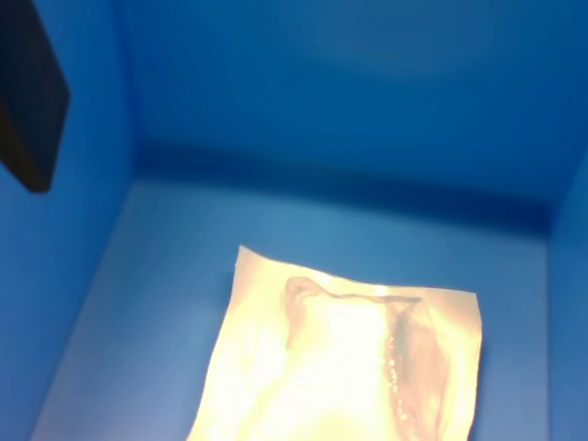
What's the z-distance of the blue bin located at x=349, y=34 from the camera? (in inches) about 8.6 inches
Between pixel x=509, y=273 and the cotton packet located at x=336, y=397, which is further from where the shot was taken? pixel x=509, y=273
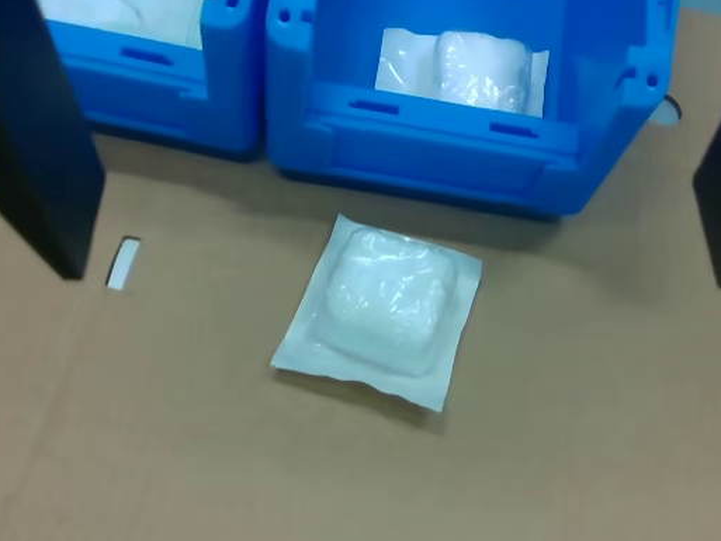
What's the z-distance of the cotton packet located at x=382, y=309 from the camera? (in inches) about 13.7 inches
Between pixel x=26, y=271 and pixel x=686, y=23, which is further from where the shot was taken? pixel x=686, y=23
